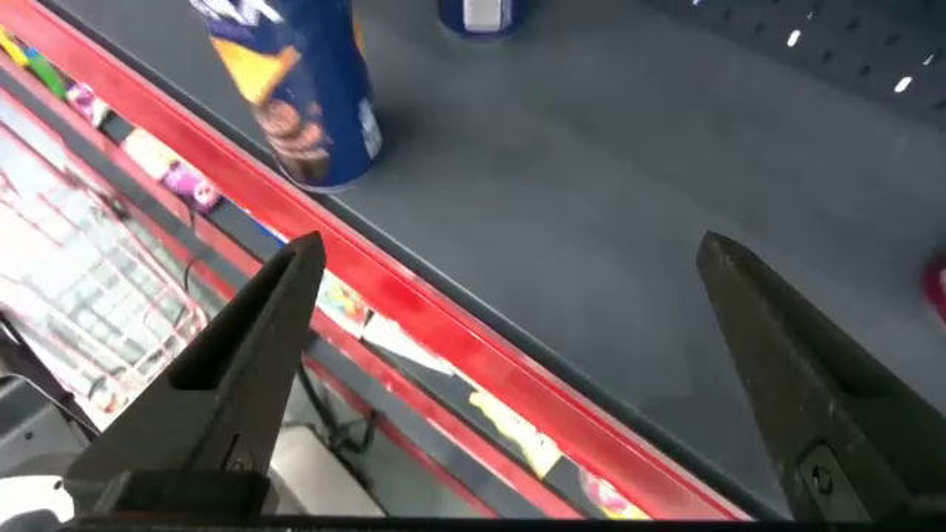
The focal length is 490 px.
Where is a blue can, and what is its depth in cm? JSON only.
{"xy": [284, 42], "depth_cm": 19.4}
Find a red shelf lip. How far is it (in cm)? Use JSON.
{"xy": [596, 441], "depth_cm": 23.6}
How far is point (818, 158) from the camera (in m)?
0.306
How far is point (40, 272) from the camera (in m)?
1.307
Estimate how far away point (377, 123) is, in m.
0.280
